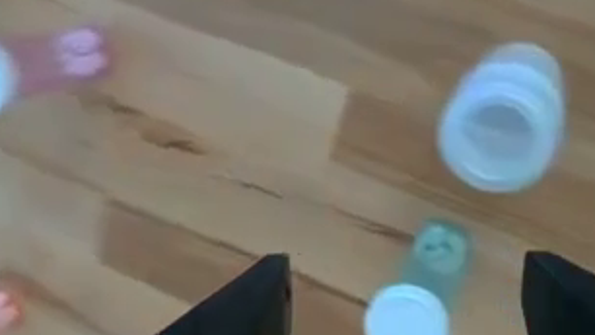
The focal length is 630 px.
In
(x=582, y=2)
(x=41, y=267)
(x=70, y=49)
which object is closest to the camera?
(x=582, y=2)

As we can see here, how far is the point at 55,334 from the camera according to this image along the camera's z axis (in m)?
0.359

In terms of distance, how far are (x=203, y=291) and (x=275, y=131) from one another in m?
0.093

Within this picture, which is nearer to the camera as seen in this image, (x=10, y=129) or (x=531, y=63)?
(x=531, y=63)

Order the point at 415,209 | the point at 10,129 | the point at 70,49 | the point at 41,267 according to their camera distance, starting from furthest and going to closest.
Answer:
the point at 41,267, the point at 10,129, the point at 70,49, the point at 415,209

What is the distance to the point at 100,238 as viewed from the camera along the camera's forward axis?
32.2cm

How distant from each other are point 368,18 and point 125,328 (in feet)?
0.680

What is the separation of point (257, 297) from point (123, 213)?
0.778ft

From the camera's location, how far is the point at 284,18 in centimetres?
24.5

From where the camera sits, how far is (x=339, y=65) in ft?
0.796

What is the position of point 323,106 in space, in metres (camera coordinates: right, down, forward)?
(0.011, -0.024, 0.251)

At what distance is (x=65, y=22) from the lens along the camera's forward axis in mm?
287

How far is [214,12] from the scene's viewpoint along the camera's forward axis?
25.7cm

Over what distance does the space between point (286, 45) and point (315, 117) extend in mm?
30

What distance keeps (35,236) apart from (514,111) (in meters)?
0.265

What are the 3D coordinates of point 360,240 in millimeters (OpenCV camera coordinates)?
(27, 31, 263)

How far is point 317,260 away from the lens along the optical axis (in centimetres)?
27.5

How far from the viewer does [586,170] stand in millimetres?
217

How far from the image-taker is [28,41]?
256 millimetres

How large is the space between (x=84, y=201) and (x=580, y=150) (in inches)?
8.99

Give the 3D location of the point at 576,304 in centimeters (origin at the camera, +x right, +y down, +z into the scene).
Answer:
(3.8, 1.9, 8.2)

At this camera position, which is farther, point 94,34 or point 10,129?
point 10,129

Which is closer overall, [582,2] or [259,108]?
[582,2]
